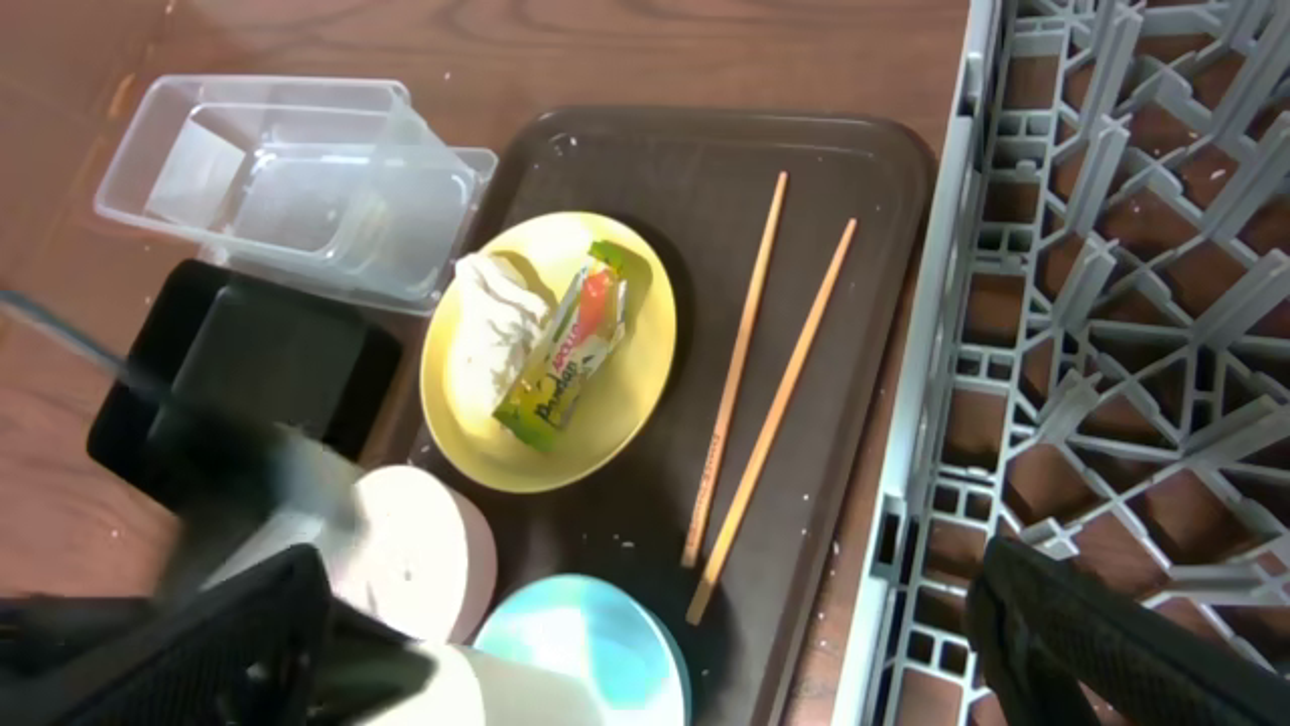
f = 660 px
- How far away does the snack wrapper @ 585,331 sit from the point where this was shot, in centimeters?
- 41.1 centimeters
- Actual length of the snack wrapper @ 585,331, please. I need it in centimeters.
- 12.7 centimeters
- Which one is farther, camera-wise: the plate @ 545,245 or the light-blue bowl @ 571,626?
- The plate
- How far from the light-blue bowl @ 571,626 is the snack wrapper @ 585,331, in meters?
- 0.172 meters
